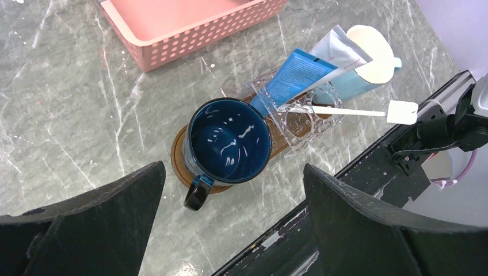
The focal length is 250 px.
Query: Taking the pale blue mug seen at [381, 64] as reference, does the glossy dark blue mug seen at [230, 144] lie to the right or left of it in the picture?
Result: left
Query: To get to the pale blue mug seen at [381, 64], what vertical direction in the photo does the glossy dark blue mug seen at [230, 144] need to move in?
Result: up
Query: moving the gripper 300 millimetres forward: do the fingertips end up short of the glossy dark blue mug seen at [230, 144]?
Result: no
